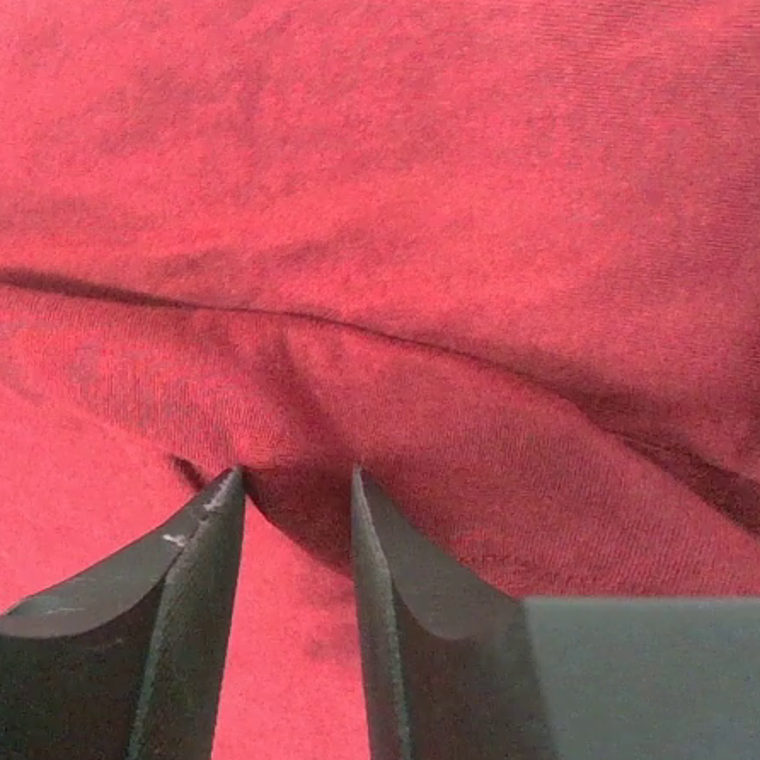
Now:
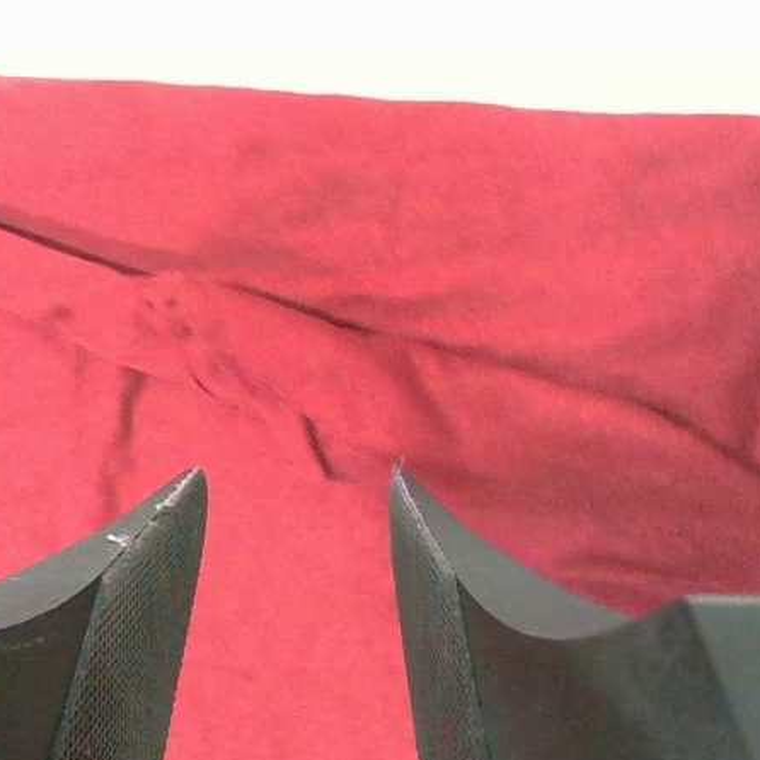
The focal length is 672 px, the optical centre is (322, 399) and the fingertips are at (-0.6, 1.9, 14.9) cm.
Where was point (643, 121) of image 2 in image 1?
out of view
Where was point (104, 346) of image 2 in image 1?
out of view
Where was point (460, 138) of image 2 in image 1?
[335, 1]
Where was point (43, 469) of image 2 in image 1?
out of view
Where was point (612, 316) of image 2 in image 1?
[570, 249]
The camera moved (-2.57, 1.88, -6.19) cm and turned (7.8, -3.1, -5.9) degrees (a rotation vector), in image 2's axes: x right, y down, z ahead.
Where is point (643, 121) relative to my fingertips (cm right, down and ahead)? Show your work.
Same point in image 1: out of view, so can't triangulate
Depth by eye: about 19.4 cm
Right of the camera: about 9.4 cm
Down from the camera: about -8.1 cm
From the fingertips = (right, down, depth) - fingertips = (9.4, -8.1, 19.4) - (-0.6, 1.9, 14.9) = (10.0, -10.0, 4.5) cm
Between the fingers? no
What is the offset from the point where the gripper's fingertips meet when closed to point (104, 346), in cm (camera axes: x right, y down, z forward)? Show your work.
Same point in image 1: out of view, so can't triangulate
Depth by eye: about 25.4 cm
Right of the camera = (x - centre x) * depth / focal length = (104 - 322) * 25.4 / 672 = -8.2 cm
Down from the camera = (y - centre y) * depth / focal length = (346 - 399) * 25.4 / 672 = -2.0 cm
From the fingertips = (right, down, depth) - fingertips = (-8.2, -2.0, 25.4) - (-0.6, 1.9, 14.9) = (-7.6, -3.9, 10.5) cm
Between the fingers? no
